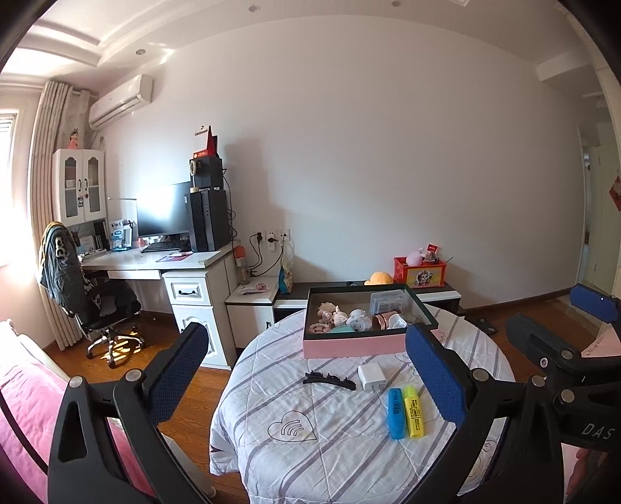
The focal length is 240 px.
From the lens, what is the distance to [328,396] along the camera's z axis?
13.61 inches

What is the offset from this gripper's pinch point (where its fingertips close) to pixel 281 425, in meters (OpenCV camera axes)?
(-0.035, 0.218, 0.156)

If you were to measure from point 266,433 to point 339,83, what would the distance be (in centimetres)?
189.3

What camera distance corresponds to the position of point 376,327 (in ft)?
1.656

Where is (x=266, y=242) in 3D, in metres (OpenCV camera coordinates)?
(-0.271, -0.090, 1.667)

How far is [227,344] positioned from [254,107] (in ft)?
5.393

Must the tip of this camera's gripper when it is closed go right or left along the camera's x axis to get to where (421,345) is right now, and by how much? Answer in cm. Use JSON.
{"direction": "right", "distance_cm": 5.1}

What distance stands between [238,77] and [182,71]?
0.594 m

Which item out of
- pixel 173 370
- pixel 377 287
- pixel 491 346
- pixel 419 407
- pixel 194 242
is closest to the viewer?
pixel 173 370

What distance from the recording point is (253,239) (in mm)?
1670

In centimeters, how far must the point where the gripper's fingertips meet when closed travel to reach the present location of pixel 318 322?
44.3

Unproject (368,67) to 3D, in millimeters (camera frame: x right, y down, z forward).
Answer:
(479, -1410, 1336)

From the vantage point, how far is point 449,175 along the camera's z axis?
4.830ft

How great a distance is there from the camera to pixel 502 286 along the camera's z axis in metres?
1.615

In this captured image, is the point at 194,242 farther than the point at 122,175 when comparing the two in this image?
No

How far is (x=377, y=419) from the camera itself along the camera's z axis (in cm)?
28.3

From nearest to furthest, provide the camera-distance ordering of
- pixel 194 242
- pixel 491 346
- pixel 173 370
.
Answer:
pixel 173 370
pixel 491 346
pixel 194 242

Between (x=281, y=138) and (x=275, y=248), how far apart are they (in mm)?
778

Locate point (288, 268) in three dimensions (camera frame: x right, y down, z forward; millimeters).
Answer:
(-113, 92, 1677)

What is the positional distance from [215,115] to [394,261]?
1.725 meters

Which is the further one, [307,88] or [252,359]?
[307,88]

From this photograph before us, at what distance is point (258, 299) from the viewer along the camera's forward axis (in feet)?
4.585

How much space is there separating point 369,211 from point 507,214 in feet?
4.238

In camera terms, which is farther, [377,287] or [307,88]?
[307,88]

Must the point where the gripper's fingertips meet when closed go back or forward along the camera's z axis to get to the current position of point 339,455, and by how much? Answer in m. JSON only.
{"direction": "forward", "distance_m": 0.097}

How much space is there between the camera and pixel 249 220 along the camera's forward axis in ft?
5.436

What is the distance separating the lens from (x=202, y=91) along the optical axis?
4.772ft
